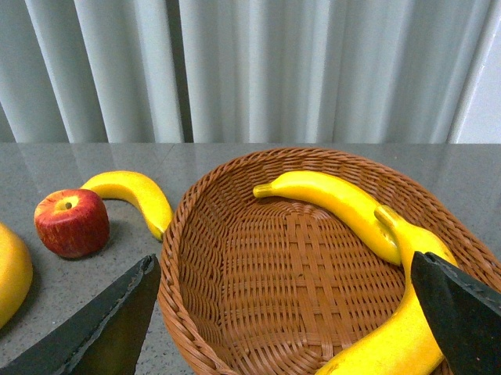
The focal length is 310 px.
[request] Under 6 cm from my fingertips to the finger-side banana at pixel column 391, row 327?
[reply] Nope.
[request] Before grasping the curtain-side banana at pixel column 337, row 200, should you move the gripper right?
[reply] Yep.
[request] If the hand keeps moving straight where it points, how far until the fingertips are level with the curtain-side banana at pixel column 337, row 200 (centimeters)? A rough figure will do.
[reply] 23 cm.
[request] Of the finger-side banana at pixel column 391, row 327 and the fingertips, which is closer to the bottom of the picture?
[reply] The finger-side banana at pixel column 391, row 327.
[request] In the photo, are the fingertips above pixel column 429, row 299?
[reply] Yep.
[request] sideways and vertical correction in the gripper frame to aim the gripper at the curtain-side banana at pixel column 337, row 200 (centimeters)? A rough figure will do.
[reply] Right: 9 cm, then down: 12 cm.
